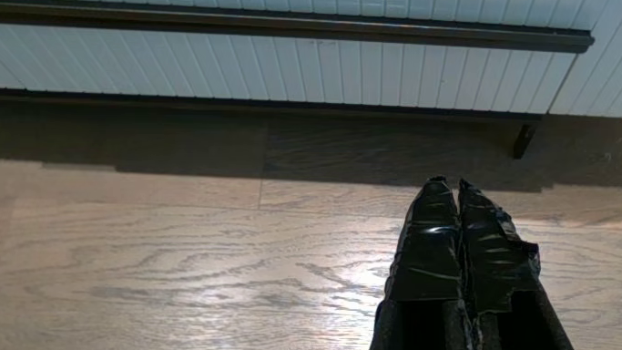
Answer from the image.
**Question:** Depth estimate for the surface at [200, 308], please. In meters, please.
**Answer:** About 0.725 meters.

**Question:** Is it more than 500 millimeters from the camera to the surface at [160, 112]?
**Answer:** Yes.

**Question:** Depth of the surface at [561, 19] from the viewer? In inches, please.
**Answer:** About 19.9 inches.

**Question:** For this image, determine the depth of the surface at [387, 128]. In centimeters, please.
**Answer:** About 80.2 centimeters.

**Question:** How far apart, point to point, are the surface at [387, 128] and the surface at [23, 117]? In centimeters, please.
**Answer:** About 49.4 centimeters.

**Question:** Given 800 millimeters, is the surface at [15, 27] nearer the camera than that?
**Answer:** Yes.

